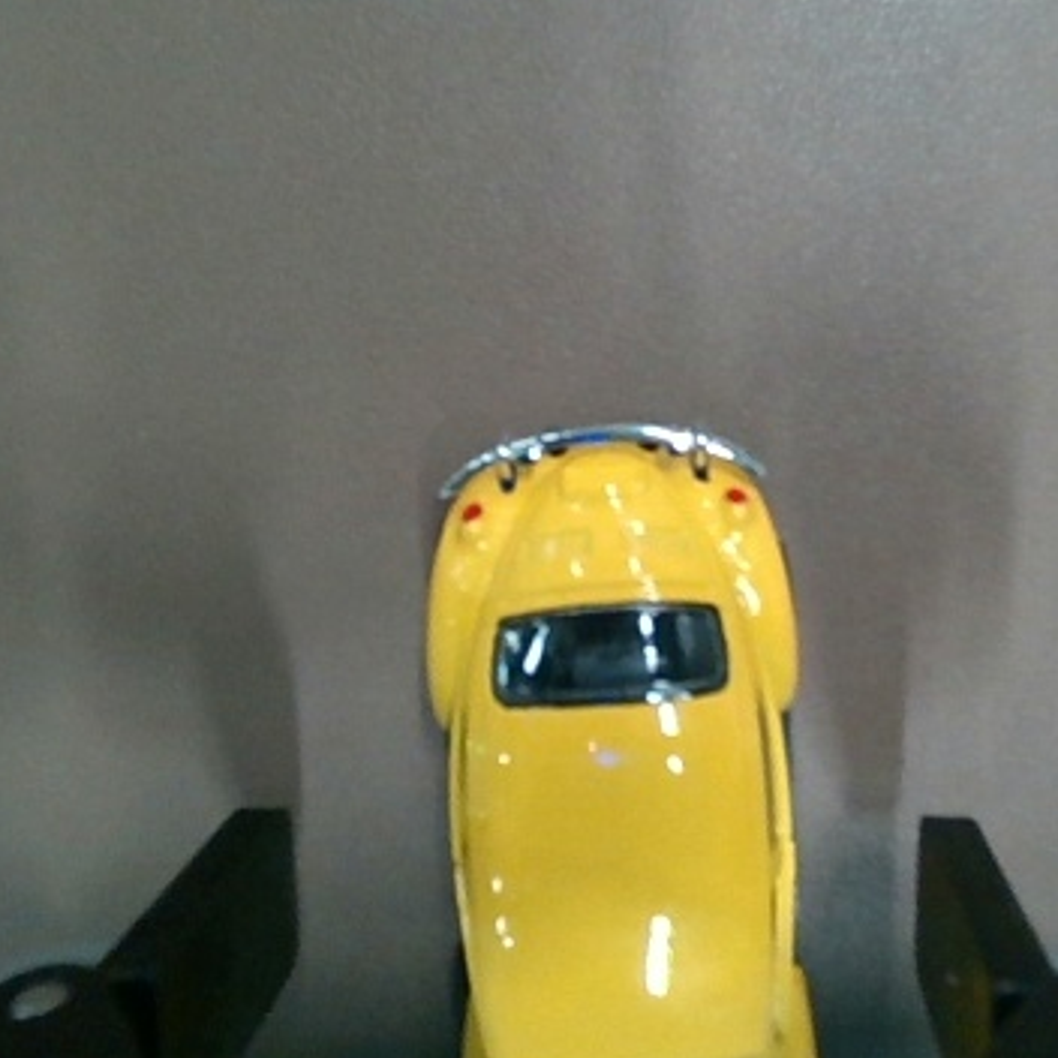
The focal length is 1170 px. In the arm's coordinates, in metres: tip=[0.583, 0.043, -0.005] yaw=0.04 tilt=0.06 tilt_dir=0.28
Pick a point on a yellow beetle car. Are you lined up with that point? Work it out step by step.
Yellow beetle car: pixel (614, 635)
Going straight down, the gripper lands at: (615, 852)
Gap right in the picture ≈ 0.001 m
Gap up in the picture ≈ 0.042 m
Picture right, in the arm's axes = (cos(yaw), sin(yaw)) = (cos(0.04), sin(0.04)) = (0.999, 0.040)
Picture up, in the arm's axes = (-sin(yaw), cos(yaw)) = (-0.040, 0.999)
Move = gap right × picture right + gap up × picture up = 0.001 × (0.999, 0.040) + 0.042 × (-0.040, 0.999) = (-0.001, 0.042) m
Target = tip + move = (0.583, 0.043) + (-0.001, 0.042) = (0.582, 0.085) m
Distance to move = √((-0.001)² + 0.042²) = 0.042 m
Lined up (within 0.02 m)? 0.042 ≥ 0.02, so no
